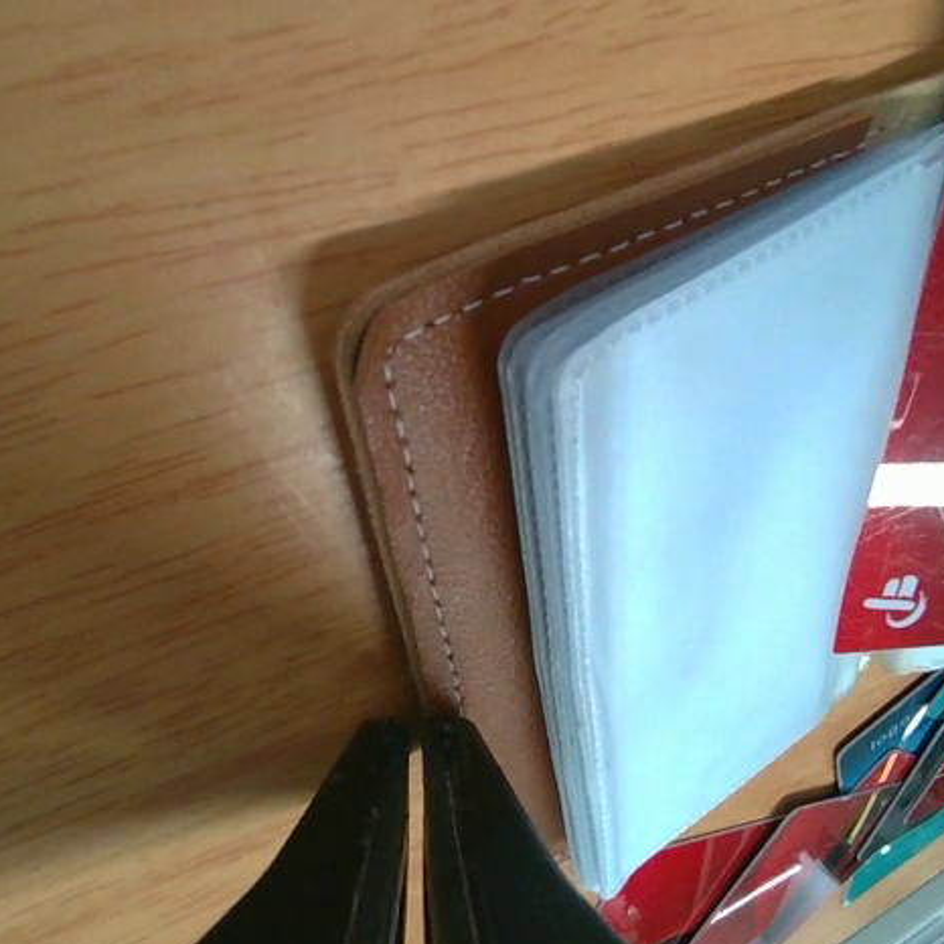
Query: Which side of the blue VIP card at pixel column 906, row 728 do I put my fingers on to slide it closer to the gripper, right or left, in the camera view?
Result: right
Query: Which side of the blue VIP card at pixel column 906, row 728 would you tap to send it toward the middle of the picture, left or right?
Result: right
